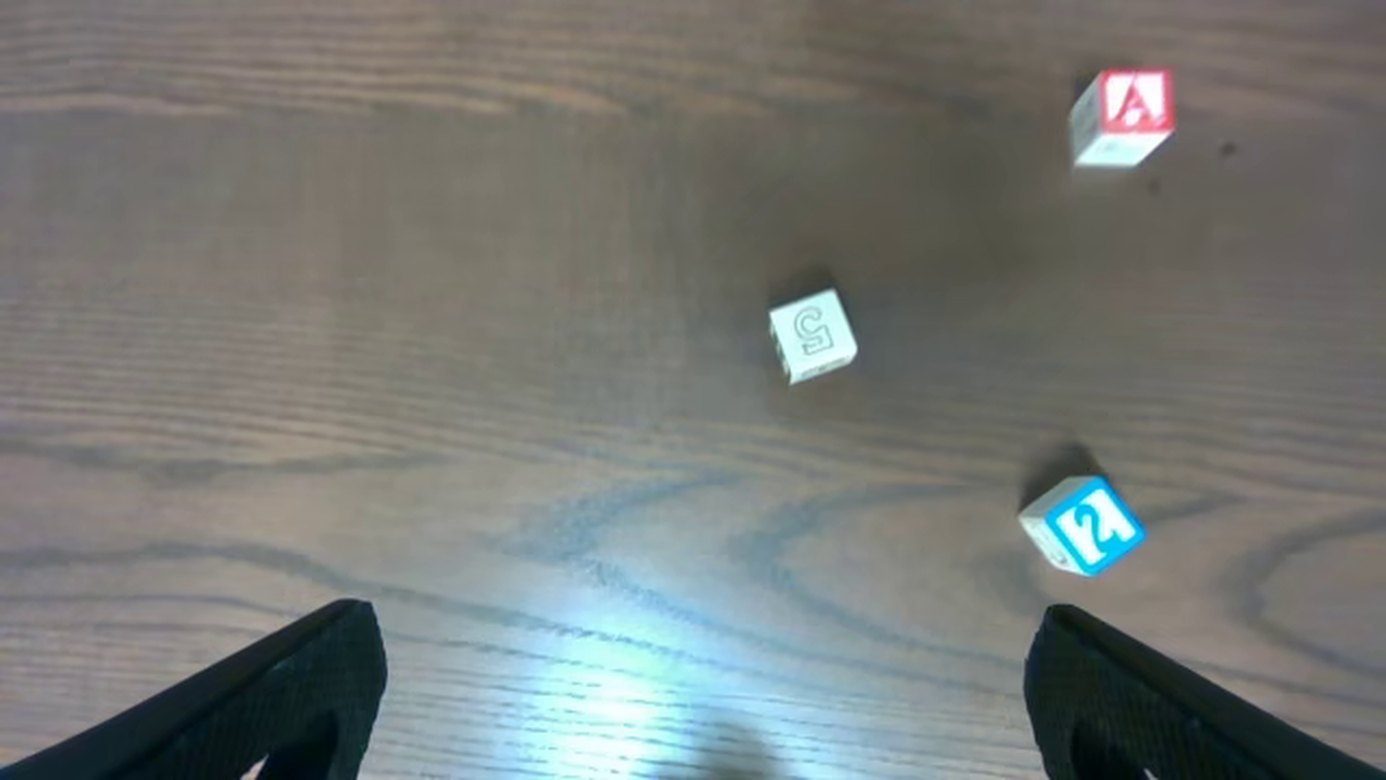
Operator: Suppose you stand behind the camera facing the same way. Which shoulder, right or left, is the cube at <1122, 109> closer to?
Robot: Right
Operator: If a strip of tape covers one side edge of the picture far enough to hide the cube at <1122, 109> but not the block at <811, 332>, which edge is it on: right or left?
Robot: Right
